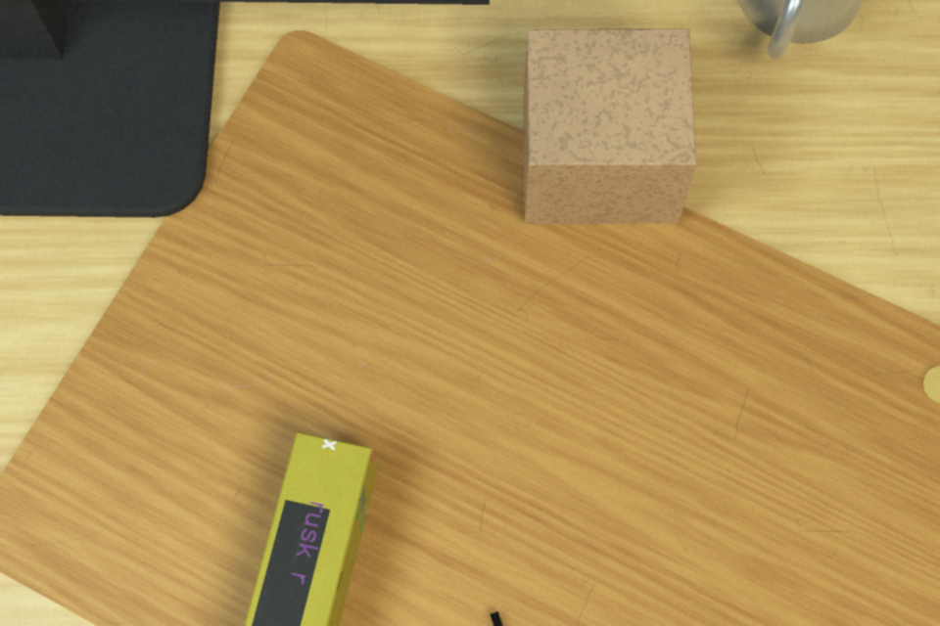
how far away is the box at column 608, row 126 from the camera in this shot
A: 73.3 cm B: 35.4 cm
Answer: A
Depth to the point at column 145, row 530, please.
A: 39.3 cm B: 74.5 cm C: 20.8 cm D: 141.0 cm
Answer: B
From the camera, how far is the point at column 733, row 91?
A: 82.7 cm B: 10.4 cm C: 20.8 cm D: 41.5 cm
Answer: A
Checking: how far is the point at column 191, row 581 from my camera right now?
A: 73.6 cm B: 37.5 cm C: 144.7 cm D: 19.1 cm
Answer: A
